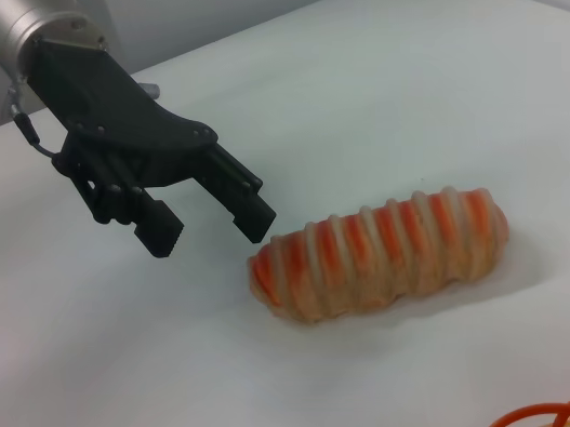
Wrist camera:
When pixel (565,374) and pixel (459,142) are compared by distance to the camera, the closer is pixel (565,374).
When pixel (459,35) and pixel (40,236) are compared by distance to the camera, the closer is pixel (40,236).
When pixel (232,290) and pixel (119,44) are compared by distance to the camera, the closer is pixel (232,290).
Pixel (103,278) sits 44.6cm from the camera.
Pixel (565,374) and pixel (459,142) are 20.8cm apart.
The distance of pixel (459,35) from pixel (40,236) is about 40.9cm.
